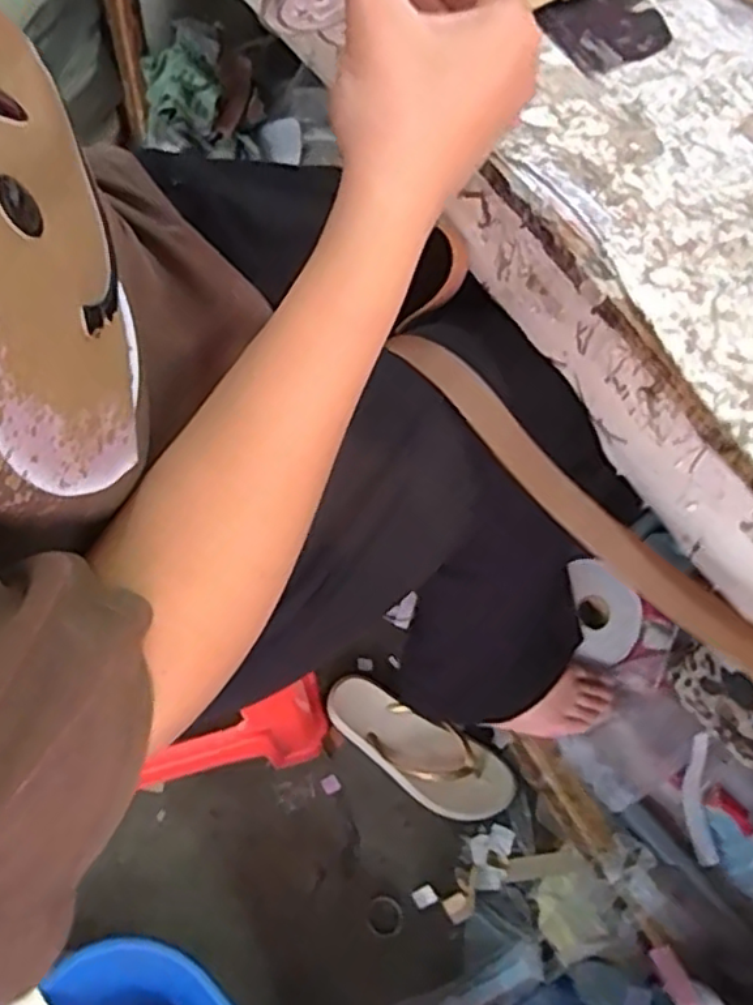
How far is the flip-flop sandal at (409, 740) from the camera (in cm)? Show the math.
Edge pixels: (326, 698), (509, 806)
True span ≈ 27.2 cm
Span in pixels = √((509 - 326)² + (806 - 698)²) = 212 px
Focal length ≈ 780 px
Depth = focal length × true span / span in pixels = 780 × 27.2 / 212 = 100.1 cm
